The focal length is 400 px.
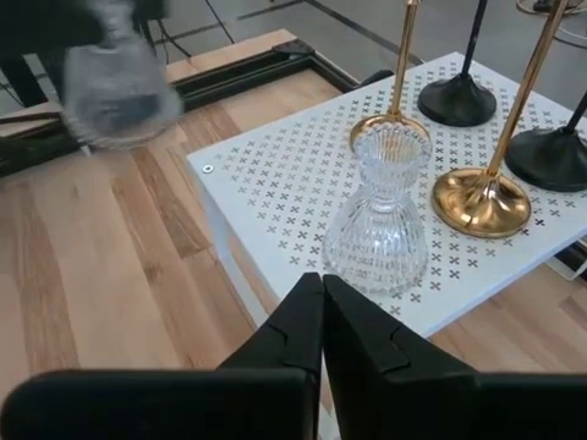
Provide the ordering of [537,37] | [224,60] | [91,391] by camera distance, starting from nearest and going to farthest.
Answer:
[91,391]
[224,60]
[537,37]

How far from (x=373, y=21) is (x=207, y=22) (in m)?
1.261

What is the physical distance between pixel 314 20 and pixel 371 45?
1.927 ft

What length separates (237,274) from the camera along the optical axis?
44.6 cm

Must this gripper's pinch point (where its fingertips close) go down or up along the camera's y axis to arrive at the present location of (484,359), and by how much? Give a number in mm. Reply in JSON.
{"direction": "down", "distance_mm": 112}

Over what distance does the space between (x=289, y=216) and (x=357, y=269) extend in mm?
73

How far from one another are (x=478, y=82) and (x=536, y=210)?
0.173m

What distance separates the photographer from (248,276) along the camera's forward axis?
44.3 cm

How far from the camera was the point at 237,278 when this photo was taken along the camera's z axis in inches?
17.43

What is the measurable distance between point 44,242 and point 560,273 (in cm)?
60.5

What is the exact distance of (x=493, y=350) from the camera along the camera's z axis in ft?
1.244

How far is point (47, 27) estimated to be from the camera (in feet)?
0.625

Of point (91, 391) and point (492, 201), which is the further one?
point (492, 201)

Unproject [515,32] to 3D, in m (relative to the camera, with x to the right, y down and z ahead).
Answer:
(1.464, -1.240, 2.649)

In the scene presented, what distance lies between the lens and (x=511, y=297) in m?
0.415

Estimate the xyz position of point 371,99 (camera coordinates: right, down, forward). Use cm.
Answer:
(7.5, -11.7, 38.9)

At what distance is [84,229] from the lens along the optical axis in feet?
1.659

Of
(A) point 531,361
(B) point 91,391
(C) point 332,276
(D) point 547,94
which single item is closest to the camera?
(B) point 91,391

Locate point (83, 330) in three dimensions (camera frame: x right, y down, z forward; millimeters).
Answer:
(-220, 116, 409)

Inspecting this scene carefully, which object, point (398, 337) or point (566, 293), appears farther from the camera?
point (566, 293)

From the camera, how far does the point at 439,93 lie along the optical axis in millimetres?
363

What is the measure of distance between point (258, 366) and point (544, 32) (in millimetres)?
228

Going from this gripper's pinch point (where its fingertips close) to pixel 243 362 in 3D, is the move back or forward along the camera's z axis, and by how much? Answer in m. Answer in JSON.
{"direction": "back", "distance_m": 0.049}

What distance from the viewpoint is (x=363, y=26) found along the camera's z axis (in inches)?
112.40

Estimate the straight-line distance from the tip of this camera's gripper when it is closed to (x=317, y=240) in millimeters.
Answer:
168

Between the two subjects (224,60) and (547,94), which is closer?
(224,60)

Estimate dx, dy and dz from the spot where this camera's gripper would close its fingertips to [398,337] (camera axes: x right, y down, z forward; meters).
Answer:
(0.010, 0.001, -0.040)
